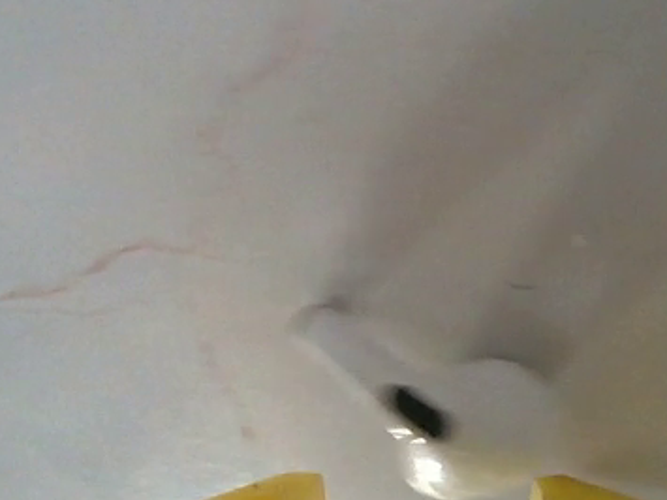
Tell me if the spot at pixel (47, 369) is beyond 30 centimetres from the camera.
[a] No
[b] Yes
[a]
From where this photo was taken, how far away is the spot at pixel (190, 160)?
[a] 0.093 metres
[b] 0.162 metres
[a]
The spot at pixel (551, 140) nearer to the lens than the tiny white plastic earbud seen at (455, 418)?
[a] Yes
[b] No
[a]
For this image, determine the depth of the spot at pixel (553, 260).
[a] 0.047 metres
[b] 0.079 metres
[b]
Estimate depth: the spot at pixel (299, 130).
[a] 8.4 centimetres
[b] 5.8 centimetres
[a]
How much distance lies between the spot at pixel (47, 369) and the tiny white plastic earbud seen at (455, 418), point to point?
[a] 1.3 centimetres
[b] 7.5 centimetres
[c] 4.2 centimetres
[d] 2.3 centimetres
[b]
